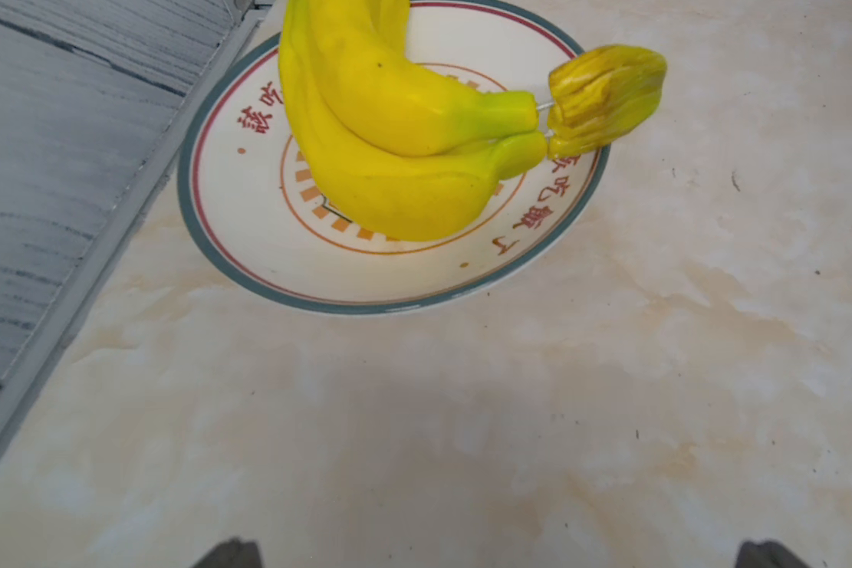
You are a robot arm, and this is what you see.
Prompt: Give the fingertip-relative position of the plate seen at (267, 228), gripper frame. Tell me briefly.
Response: About 0.090m to the left, 0.001m up and 0.138m forward.

